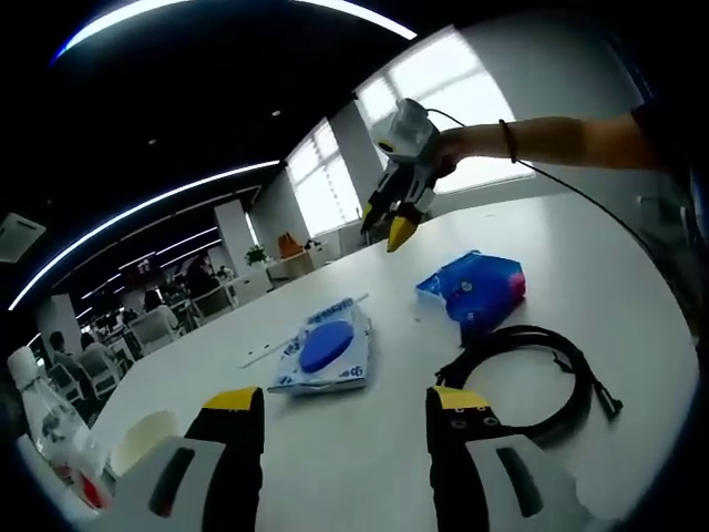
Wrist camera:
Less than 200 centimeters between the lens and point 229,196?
no
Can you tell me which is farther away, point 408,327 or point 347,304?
point 347,304
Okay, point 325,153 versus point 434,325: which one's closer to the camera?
point 434,325
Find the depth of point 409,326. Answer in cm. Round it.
30 centimeters
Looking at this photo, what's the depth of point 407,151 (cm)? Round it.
26 centimeters
